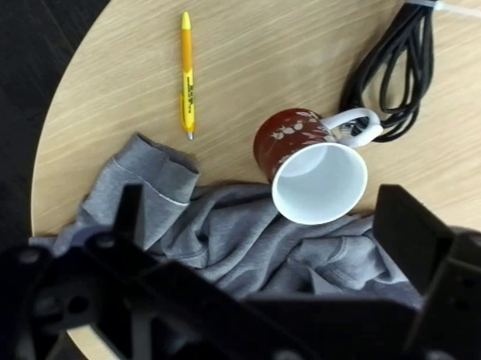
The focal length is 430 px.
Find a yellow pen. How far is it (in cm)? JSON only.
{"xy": [186, 98], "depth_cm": 46.3}
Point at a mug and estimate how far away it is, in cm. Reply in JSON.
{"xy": [313, 166], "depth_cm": 47.7}
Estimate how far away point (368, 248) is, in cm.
51.4
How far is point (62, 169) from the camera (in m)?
0.495
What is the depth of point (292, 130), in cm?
44.3
